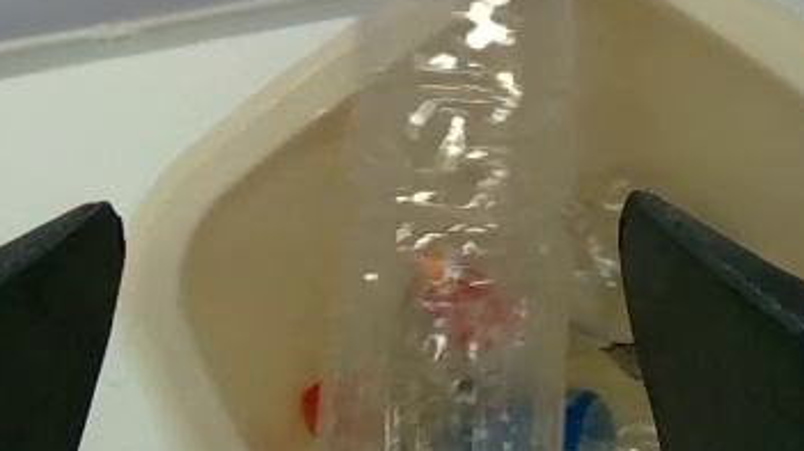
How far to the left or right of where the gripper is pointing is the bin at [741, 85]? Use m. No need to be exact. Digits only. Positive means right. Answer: +0.11
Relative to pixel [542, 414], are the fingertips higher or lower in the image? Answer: higher
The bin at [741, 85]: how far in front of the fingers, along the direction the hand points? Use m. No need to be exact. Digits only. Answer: 0.10
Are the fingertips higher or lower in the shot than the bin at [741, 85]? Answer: lower
